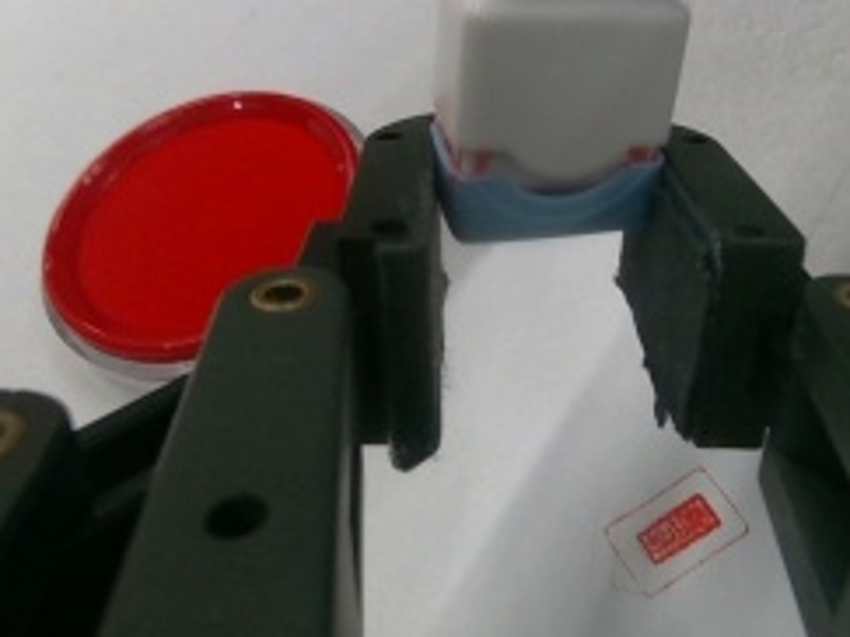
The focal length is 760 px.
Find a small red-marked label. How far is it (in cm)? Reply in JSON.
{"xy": [687, 523], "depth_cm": 13.3}
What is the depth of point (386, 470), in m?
0.147
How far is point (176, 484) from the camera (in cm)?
5.5
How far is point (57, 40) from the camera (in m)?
0.249
